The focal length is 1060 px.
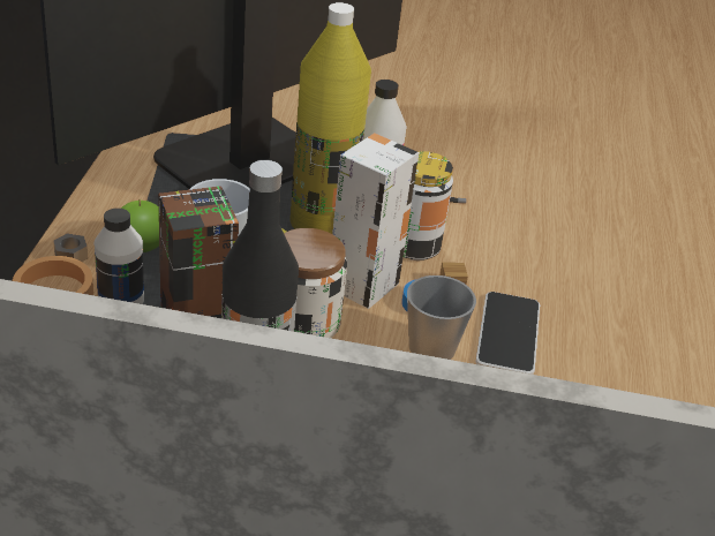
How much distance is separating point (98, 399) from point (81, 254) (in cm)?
61.1

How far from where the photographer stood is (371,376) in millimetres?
694

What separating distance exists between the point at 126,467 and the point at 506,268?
0.741 metres

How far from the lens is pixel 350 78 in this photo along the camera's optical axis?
1282 millimetres

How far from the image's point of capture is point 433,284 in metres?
1.255

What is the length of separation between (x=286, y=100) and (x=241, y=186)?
17.87 inches

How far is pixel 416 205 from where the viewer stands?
4.417ft

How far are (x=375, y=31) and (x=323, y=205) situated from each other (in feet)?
1.202

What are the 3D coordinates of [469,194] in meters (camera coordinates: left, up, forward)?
(-0.163, 0.107, 1.547)

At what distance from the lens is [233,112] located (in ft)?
4.854

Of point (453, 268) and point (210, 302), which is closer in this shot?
point (210, 302)

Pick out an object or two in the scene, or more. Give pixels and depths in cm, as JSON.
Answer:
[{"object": "cup", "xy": [438, 303], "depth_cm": 126.8}, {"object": "nut", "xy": [72, 247], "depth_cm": 134.9}, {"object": "box", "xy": [374, 214], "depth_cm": 123.5}]

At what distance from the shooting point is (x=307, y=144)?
52.82 inches

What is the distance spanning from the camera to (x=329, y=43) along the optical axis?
4.178 ft

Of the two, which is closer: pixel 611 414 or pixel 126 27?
pixel 611 414

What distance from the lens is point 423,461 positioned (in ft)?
2.405

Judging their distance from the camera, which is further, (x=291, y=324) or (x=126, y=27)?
(x=126, y=27)

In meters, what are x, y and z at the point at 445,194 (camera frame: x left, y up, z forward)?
(-0.112, 0.093, 1.347)
